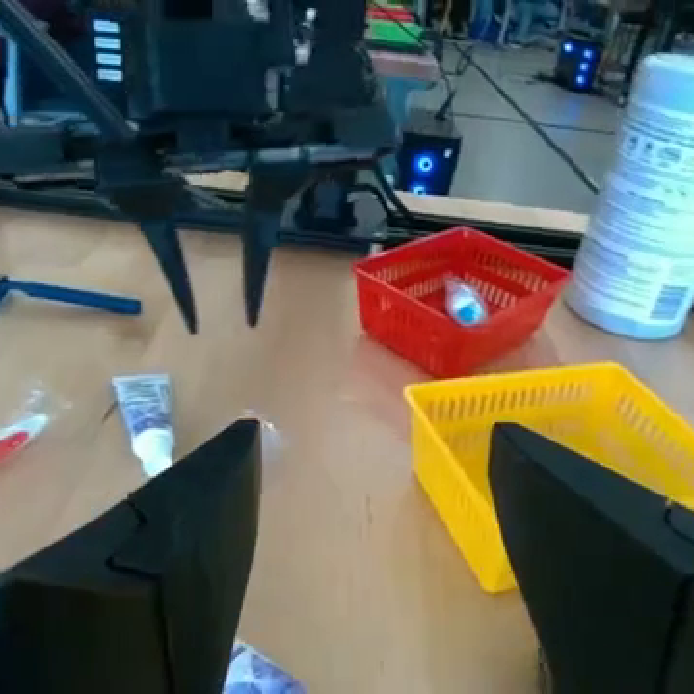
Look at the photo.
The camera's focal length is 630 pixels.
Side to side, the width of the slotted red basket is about 13.1 centimetres.
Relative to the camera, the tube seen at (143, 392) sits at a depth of 39.8 centimetres.
